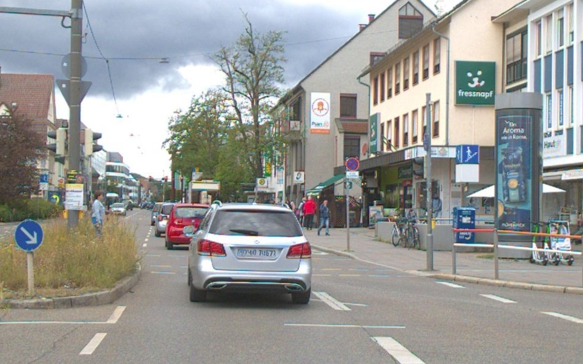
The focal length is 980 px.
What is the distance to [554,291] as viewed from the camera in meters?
17.9

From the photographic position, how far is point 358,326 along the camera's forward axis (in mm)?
11724

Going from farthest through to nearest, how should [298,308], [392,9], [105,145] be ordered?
[392,9], [105,145], [298,308]

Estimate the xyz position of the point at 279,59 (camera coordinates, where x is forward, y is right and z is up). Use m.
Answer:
(73.92, -0.90, 8.82)

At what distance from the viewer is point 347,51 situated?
2984 inches

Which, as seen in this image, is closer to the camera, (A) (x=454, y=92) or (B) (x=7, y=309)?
(B) (x=7, y=309)

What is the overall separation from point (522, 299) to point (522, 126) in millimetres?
14200

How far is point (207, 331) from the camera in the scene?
1115cm

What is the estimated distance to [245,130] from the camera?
73.7m

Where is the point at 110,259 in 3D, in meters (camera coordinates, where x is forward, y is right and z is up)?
(16.17, -2.98, -1.21)

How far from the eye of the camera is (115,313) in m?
12.6

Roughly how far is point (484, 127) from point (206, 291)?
3395 centimetres

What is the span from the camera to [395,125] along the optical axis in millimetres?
57404

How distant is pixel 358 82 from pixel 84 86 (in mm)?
54488

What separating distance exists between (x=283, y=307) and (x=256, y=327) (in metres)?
2.34

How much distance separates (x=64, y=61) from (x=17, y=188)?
59644mm

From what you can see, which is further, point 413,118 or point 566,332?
point 413,118

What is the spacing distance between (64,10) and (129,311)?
11.2m

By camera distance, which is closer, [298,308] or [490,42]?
[298,308]

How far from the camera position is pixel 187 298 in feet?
48.1

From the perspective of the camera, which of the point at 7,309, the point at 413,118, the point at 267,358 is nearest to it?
the point at 267,358

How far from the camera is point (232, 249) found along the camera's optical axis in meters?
13.6

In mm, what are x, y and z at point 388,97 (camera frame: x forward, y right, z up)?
(59277, 5927, 4883)
